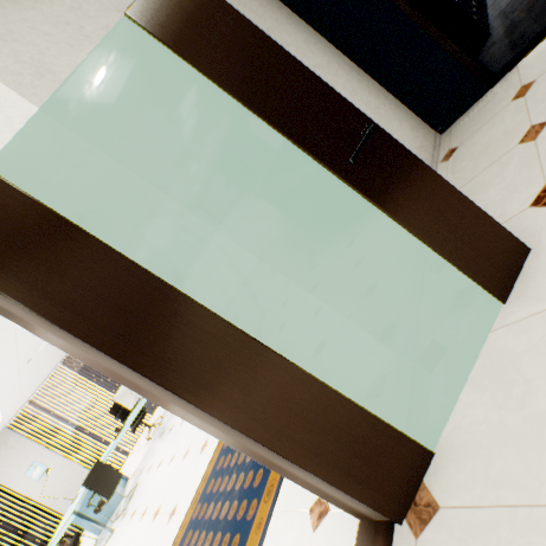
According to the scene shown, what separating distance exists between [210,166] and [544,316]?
179cm

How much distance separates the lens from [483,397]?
62.6 inches

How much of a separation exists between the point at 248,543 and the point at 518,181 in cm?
291

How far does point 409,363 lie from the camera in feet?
7.00

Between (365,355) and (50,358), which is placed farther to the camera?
(50,358)

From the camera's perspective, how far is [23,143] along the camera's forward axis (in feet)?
5.51

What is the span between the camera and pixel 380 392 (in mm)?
1954

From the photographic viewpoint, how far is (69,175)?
1709 mm

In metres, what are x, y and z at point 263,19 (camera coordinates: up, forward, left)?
(2.26, 3.30, 0.08)

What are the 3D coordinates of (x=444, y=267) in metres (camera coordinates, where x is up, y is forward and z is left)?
(0.04, 2.43, -1.13)

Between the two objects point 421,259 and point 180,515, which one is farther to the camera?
point 180,515

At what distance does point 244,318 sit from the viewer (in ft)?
5.86

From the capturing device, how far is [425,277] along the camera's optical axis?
256 centimetres

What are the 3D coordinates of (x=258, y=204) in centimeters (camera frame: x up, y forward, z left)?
(40, 218, 8)

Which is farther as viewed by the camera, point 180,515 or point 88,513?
point 88,513

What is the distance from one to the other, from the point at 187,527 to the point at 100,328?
3.23 metres

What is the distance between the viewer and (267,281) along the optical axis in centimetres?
195

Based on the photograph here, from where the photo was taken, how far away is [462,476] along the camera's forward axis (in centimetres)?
147

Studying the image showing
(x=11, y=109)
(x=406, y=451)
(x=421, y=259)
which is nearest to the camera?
(x=406, y=451)

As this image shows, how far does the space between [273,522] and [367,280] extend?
5.46ft

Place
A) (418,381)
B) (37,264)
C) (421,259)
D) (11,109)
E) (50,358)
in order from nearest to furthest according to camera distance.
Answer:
(37,264) → (11,109) → (418,381) → (421,259) → (50,358)

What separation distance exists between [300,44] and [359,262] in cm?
232

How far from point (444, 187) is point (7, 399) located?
9.52 metres
